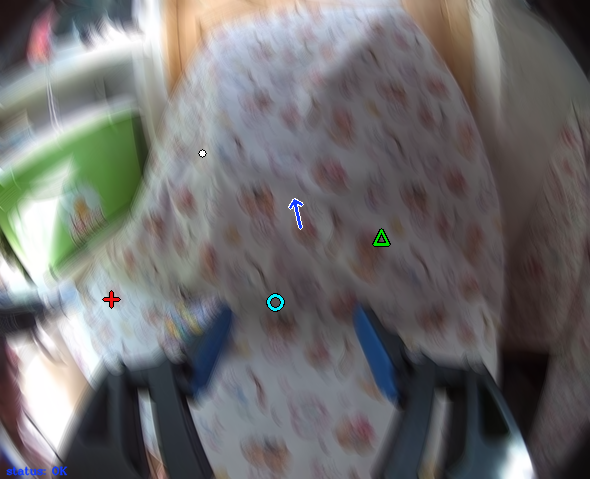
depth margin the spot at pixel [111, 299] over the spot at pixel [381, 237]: 70 millimeters
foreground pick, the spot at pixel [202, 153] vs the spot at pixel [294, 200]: The spot at pixel [294, 200]
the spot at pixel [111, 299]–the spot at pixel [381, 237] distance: 382 millimeters
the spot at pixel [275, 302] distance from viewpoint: 231 millimeters
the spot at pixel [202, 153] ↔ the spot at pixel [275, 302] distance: 191 millimeters
